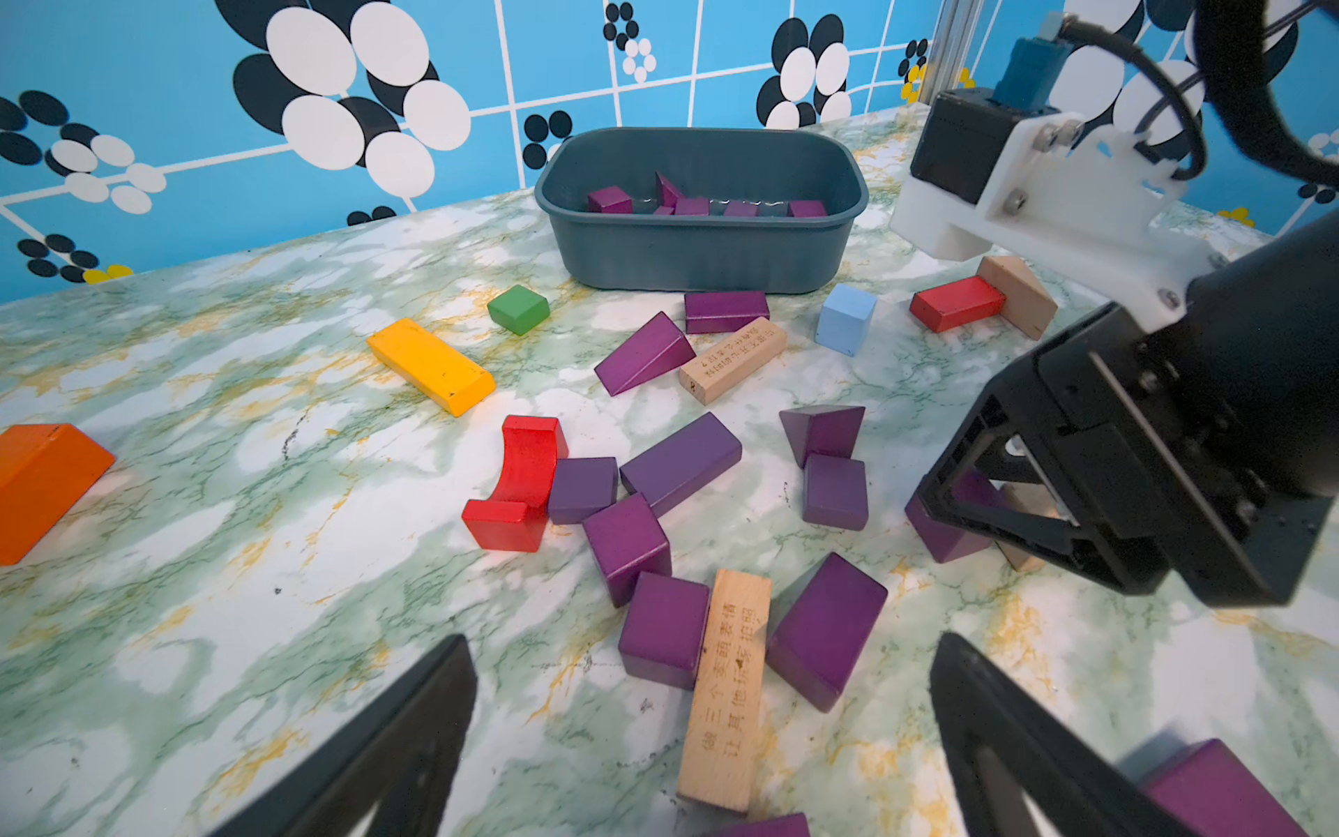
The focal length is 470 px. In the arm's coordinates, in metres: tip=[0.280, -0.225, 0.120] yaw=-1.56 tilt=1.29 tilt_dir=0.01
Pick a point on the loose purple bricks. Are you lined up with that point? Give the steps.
Loose purple bricks: at (681, 462)
Spot straight below the gripper: (690, 767)
Gap right in the picture ≈ -0.005 m
Gap up in the picture ≈ 0.121 m
Picture right, in the arm's axes = (cos(yaw), sin(yaw)) = (cos(-1.56), sin(-1.56)) = (0.011, -1.000)
Picture up, in the arm's axes = (-sin(yaw), cos(yaw)) = (1.000, 0.011)
Move = gap right × picture right + gap up × picture up = -0.005 × (0.011, -1.000) + 0.121 × (1.000, 0.011) = (0.121, 0.006) m
Goal = tip + move = (0.280, -0.225) + (0.121, 0.006) = (0.401, -0.219) m
Distance to move = √(0.121² + 0.006²) = 0.121 m
Lined up (within 0.02 m)? 0.121 ≥ 0.02, so no
